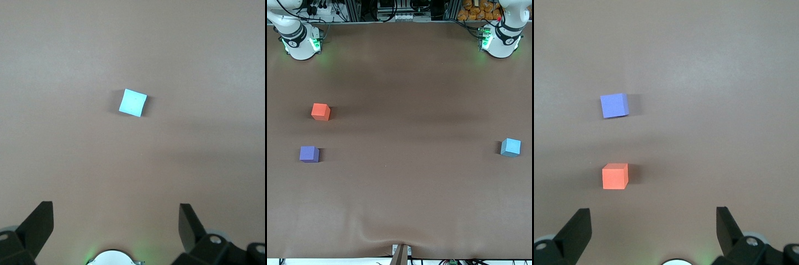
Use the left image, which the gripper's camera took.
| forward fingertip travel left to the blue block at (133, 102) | 16 inches |
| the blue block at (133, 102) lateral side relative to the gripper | right |
